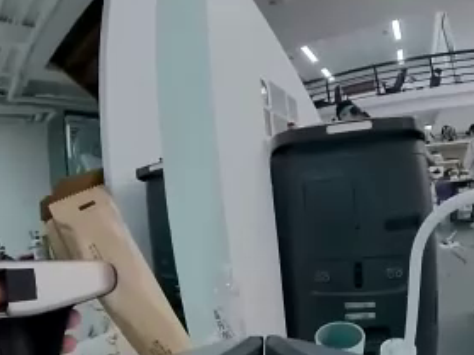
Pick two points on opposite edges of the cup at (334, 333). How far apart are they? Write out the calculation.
Physical size ≈ 7.8 cm
Edges: (317, 329), (364, 340)
Size in pixels = √((364 − 317)² + (340 − 329)²) = 48 px
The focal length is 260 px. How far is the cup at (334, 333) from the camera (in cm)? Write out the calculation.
Depth = focal length × physical size ÷ size in pixels = 260 × 7.8 ÷ 48 = 42.2 cm
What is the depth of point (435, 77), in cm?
449.8
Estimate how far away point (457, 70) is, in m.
4.28
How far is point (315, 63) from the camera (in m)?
5.71
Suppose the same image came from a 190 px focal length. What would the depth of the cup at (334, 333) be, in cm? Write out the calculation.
Depth = focal length × physical size ÷ size in pixels = 190 × 7.8 ÷ 48 = 30.9 cm
